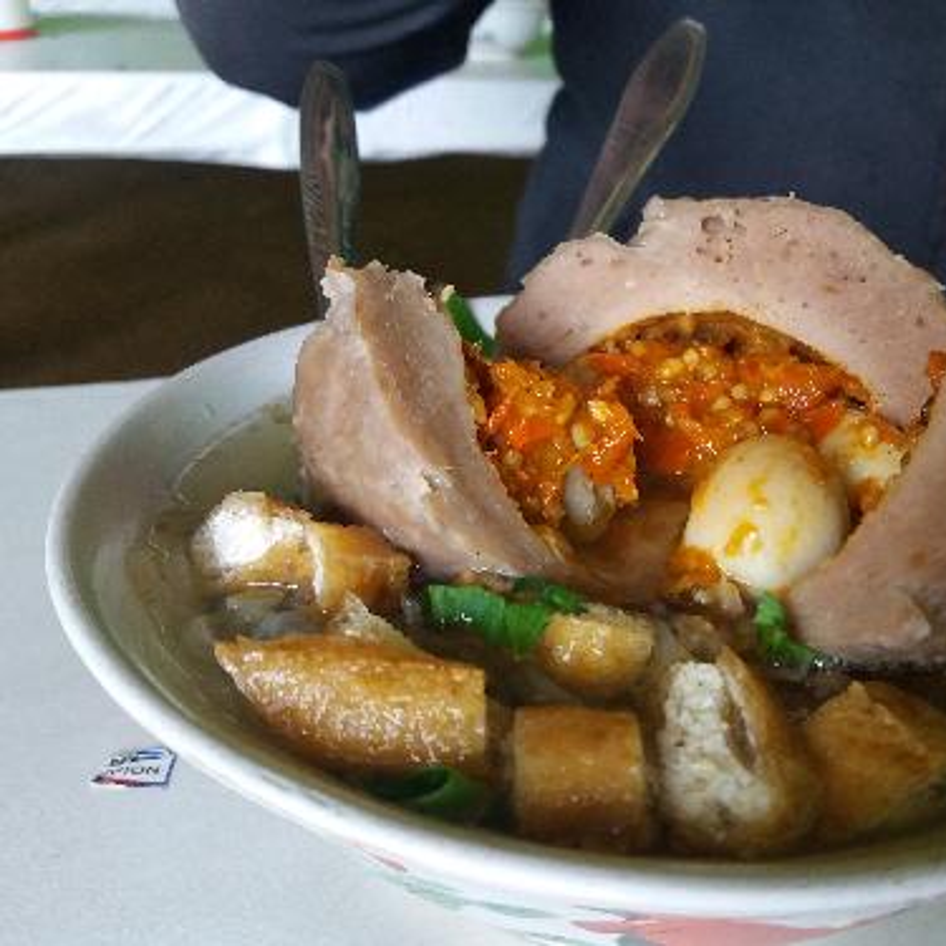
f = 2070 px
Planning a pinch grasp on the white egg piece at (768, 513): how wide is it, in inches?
1.0 inches
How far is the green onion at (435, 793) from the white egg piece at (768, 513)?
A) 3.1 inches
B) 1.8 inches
A) 3.1 inches
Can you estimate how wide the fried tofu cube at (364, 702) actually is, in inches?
0.8 inches
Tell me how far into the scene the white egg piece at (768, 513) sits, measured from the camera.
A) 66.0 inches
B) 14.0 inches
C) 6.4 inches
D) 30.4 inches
B) 14.0 inches
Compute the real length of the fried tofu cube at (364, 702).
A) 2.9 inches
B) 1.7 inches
B) 1.7 inches
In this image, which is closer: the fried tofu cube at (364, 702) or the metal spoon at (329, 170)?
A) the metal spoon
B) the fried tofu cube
B) the fried tofu cube
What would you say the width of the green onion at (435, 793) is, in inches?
0.3 inches
